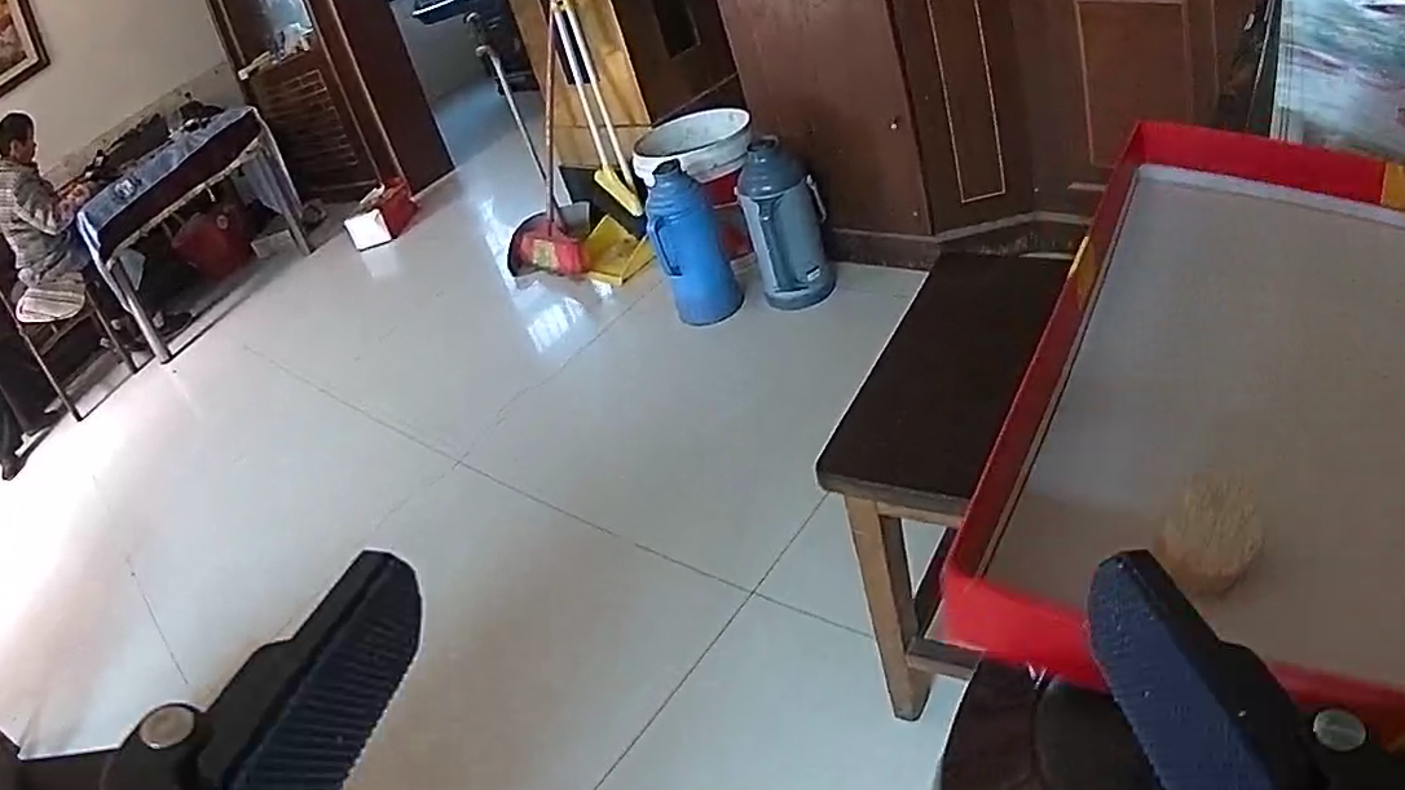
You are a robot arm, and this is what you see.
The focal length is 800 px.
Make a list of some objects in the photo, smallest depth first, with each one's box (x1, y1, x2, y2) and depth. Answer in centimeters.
- round beige food item: [1154, 475, 1263, 597], 16.9 cm
- dark wooden stool: [816, 253, 1067, 719], 65.0 cm
- blue thermos: [737, 137, 837, 309], 164.1 cm
- blue thermos: [644, 163, 743, 326], 167.5 cm
- red dustpan: [507, 6, 590, 278], 219.9 cm

